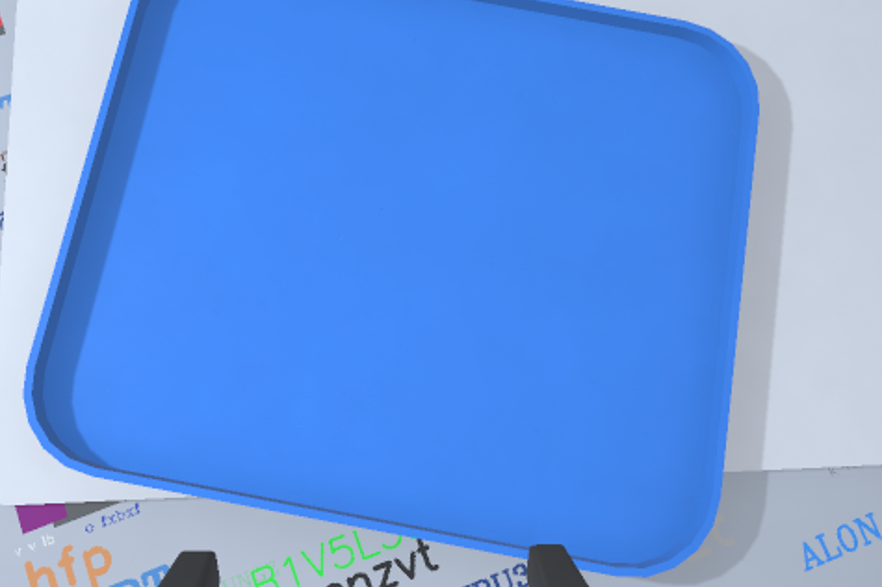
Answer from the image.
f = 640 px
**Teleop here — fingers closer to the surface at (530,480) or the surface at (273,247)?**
surface at (530,480)

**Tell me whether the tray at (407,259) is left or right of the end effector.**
right

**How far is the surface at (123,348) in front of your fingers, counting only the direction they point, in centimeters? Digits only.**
15.7

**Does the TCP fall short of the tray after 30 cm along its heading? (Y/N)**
N

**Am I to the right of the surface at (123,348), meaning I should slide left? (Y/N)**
Y

